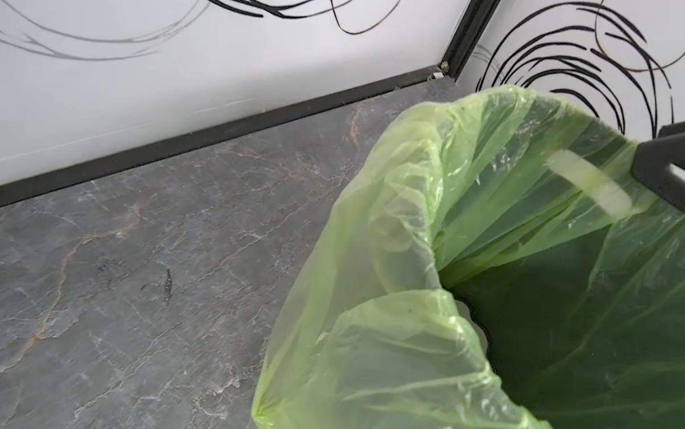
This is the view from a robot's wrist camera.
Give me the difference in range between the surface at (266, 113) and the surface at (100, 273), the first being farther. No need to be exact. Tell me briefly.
16 cm more distance.
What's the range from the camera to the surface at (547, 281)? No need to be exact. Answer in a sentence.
I'd say 27 cm.
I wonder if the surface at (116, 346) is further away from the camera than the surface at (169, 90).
No.
